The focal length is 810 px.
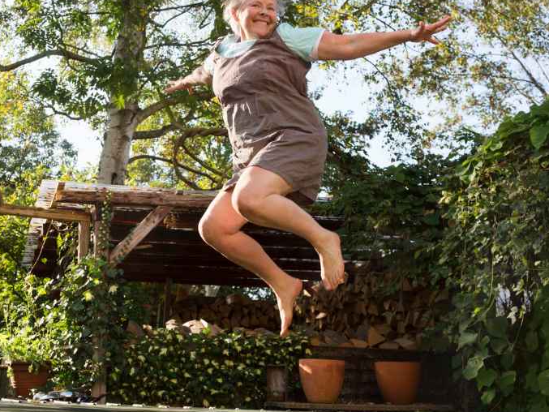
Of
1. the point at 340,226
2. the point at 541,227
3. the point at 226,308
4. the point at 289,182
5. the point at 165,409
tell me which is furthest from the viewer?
the point at 226,308

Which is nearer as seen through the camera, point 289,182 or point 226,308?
point 289,182

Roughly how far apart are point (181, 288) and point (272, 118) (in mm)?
8606

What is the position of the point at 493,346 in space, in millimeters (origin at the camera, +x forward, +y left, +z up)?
(5797, -1533, -985)

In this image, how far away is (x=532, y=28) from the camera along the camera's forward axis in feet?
45.8

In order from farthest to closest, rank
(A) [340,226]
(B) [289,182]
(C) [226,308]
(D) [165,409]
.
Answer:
1. (C) [226,308]
2. (A) [340,226]
3. (D) [165,409]
4. (B) [289,182]

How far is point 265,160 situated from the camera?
2.72m

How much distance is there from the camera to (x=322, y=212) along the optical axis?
7.73 m

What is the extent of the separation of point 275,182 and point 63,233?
21.5 ft

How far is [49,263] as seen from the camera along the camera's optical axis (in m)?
10.7

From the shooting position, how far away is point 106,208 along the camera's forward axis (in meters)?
7.06

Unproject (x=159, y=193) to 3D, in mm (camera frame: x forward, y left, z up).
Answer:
(6957, 997, 109)

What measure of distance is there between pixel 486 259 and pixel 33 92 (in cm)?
754

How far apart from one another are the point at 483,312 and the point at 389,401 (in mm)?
2011

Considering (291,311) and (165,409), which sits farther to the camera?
(165,409)

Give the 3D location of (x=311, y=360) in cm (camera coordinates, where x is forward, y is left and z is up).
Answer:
(728, -33, -137)

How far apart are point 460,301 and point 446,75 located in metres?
8.71

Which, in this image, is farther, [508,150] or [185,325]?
[185,325]

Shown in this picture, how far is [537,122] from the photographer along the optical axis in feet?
18.0

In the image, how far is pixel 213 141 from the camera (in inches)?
597

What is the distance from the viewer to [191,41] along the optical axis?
1122cm

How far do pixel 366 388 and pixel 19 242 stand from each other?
8.32 metres

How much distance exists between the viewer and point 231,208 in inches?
113
